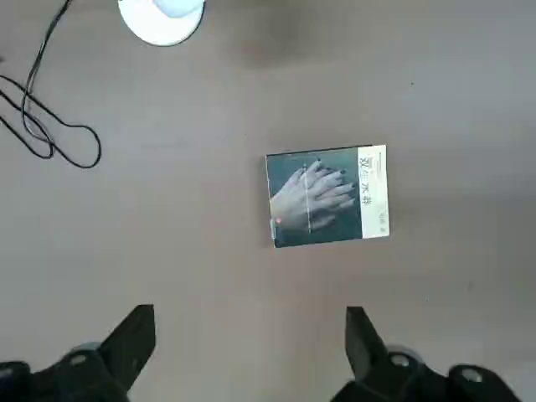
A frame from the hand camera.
Q1. How much should the claw move across and up or down to aim at the book near (326,198) in centimeters? Just the number. Count right and down as positive.
A1. (+10.1, -1.1)

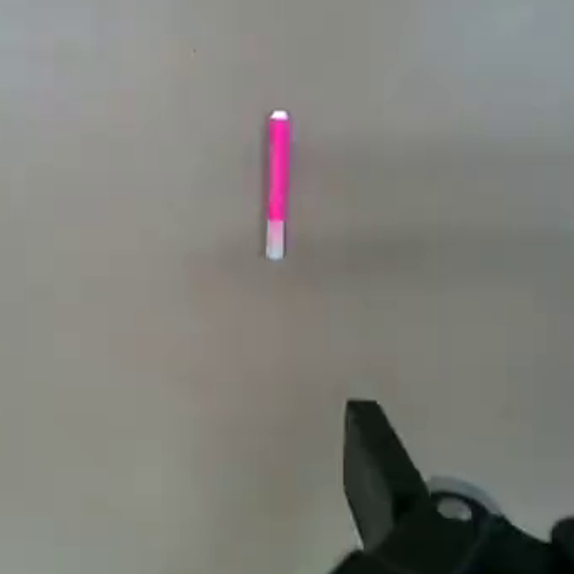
Q2. How much should the claw move across and up or down to aim at the pink marker near (276,184) in centimeters? Just the number. Count right and down as positive.
A2. (+7.7, -0.8)

